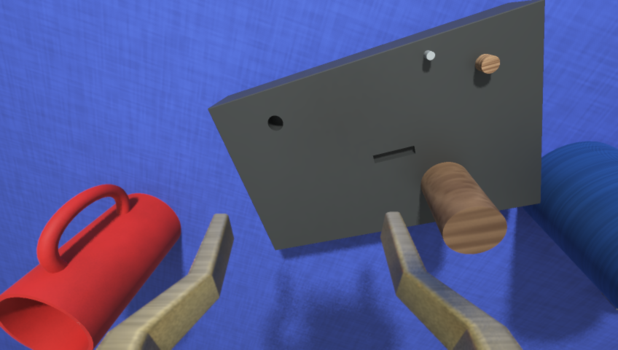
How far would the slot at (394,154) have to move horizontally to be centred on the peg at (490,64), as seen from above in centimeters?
7 cm.
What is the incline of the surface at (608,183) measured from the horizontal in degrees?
90 deg.
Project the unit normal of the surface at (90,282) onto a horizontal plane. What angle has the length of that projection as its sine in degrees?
90 deg.
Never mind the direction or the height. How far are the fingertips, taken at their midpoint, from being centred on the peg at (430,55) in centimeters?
8 cm.
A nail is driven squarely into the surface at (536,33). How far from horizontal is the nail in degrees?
90 deg.
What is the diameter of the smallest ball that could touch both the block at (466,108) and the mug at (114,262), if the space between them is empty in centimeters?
10 cm.
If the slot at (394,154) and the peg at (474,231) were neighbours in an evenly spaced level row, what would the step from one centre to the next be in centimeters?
4 cm.
